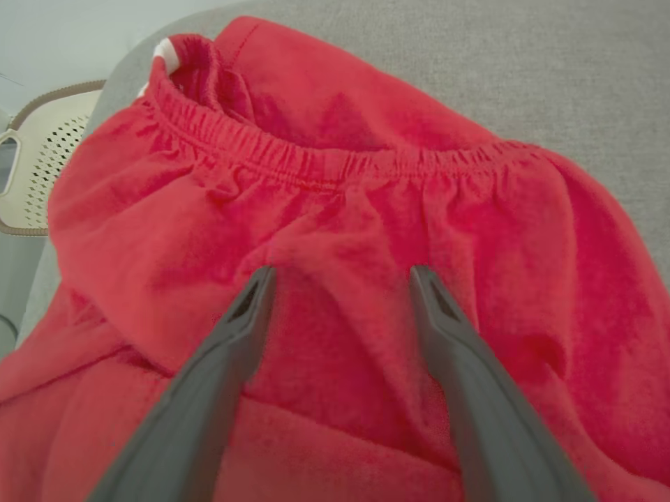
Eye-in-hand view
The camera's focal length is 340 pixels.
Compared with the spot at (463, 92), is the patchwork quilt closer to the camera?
This image doesn't seem to have a patchwork quilt in it.
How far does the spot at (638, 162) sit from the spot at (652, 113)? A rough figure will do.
2cm
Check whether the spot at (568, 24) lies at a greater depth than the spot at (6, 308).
no
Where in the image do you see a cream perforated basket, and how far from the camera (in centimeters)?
(28, 171), 50cm
